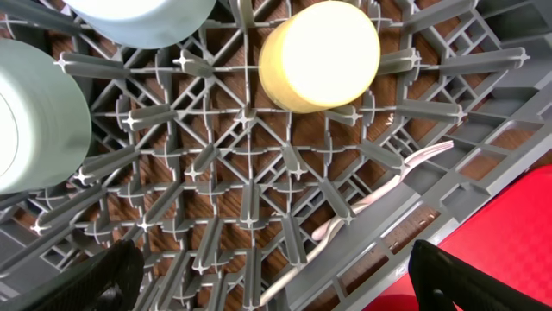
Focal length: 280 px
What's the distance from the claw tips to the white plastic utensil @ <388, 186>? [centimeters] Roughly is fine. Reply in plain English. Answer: The Euclidean distance from the gripper fingertips to the white plastic utensil @ <388, 186> is 20 cm.
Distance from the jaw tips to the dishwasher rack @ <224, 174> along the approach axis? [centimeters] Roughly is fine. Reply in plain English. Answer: The approach-axis offset between the TCP and the dishwasher rack @ <224, 174> is 17 cm.
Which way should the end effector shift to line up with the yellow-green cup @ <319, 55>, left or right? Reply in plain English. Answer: From the hand's current position, the yellow-green cup @ <319, 55> is to the right.
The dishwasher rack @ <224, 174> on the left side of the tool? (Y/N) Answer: Y
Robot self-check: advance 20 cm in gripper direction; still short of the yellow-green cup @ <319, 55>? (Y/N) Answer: N
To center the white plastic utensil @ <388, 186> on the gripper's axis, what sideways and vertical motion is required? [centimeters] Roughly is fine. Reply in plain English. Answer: The sideways and vertical offset from the gripper's axis to the white plastic utensil @ <388, 186> is 11 cm to the right and 7 cm down.
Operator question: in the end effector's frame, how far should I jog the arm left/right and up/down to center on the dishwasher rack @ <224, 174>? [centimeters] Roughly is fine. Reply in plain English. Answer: In the gripper frame, pointing the fingers straight at the dishwasher rack @ <224, 174> calls for a shift of 5 cm to the left and 7 cm down.
